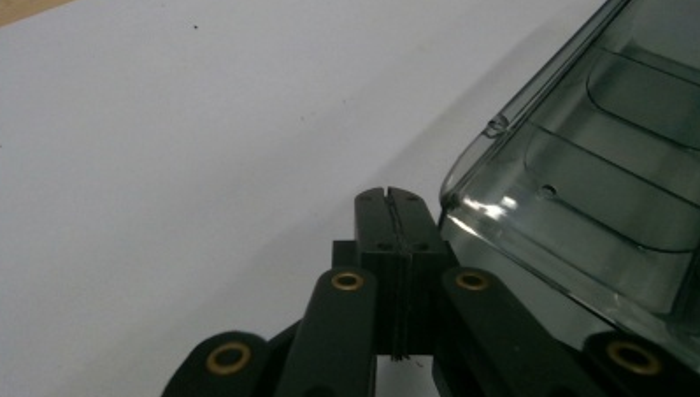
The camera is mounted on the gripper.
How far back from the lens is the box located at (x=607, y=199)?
13.4 centimeters, roughly.
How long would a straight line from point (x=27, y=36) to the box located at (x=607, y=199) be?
~29.3 centimeters
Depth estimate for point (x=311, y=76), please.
Its depth is about 18.7 centimeters.
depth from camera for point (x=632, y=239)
Maybe 11.9 centimeters.
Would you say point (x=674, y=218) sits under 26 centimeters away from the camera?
Yes.
